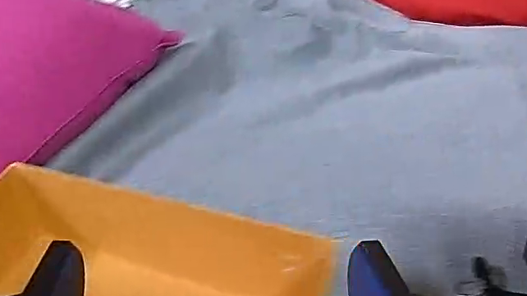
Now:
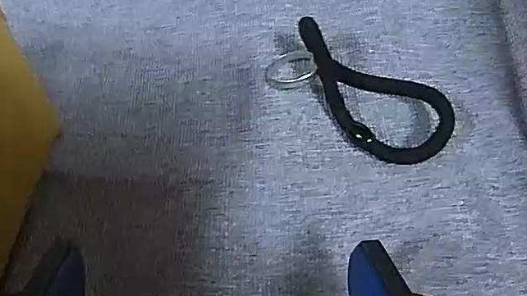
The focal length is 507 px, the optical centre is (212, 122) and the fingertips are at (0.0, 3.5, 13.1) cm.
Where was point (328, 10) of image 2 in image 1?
[484, 247]
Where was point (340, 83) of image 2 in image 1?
out of view
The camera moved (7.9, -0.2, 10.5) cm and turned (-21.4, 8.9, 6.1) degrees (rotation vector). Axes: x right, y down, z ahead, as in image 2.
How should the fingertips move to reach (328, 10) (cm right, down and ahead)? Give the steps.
Same point in image 1: (484, 247)
Lens distortion: too large to triangulate
Estimated depth: about 20.3 cm
Right of the camera: about 4.8 cm
Down from the camera: about -4.6 cm
From the fingertips = (right, down, depth) - fingertips = (4.8, -4.6, 20.3) - (0.0, 3.5, 13.1) = (4.8, -8.1, 7.2) cm
Is that point where the fingertips would close? no
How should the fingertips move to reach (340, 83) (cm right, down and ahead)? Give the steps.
Same point in image 1: out of view, so can't triangulate
Estimated depth: about 18.0 cm
Right of the camera: about 4.7 cm
Down from the camera: about -1.4 cm
From the fingertips = (right, down, depth) - fingertips = (4.7, -1.4, 18.0) - (0.0, 3.5, 13.1) = (4.7, -4.9, 4.9) cm
Is that point where the fingertips would close? no
